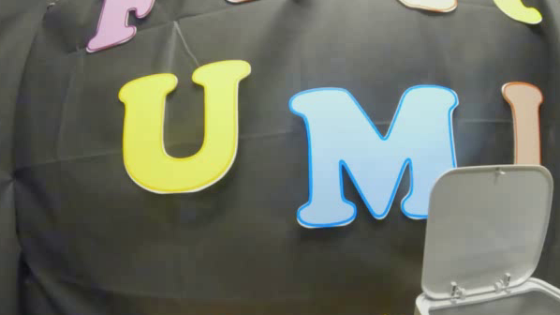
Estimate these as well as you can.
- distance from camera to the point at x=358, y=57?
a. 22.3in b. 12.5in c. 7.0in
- a.
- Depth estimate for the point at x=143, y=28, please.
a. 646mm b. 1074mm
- a.
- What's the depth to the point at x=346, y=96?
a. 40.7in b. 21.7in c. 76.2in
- b.
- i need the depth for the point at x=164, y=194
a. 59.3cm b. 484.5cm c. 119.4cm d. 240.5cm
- a.
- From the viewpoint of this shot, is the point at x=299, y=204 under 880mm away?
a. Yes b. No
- a.
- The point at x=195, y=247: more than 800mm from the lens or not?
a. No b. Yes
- a.
